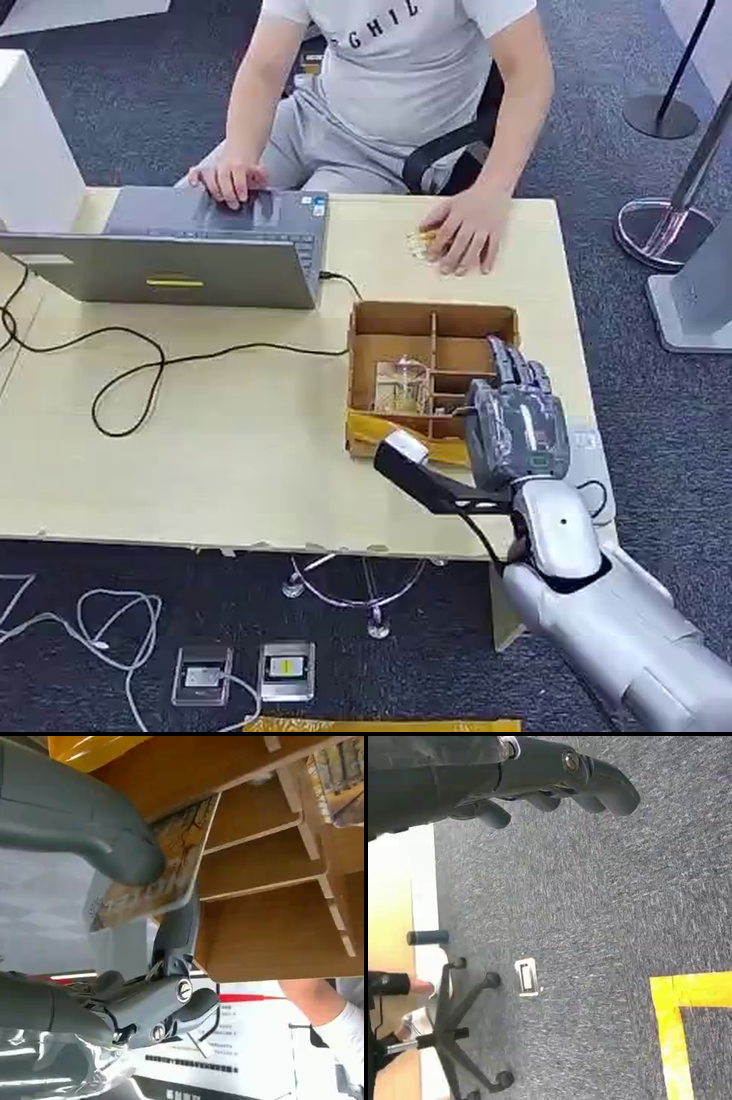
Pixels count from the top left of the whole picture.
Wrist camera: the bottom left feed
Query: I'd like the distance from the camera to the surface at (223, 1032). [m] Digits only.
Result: 5.437
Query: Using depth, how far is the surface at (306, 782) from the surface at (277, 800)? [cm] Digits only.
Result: 2.1
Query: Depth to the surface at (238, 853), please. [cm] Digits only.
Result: 16.7
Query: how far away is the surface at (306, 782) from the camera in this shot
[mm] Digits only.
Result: 141
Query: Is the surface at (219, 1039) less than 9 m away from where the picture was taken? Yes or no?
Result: Yes.
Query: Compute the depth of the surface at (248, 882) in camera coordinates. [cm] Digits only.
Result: 15.7
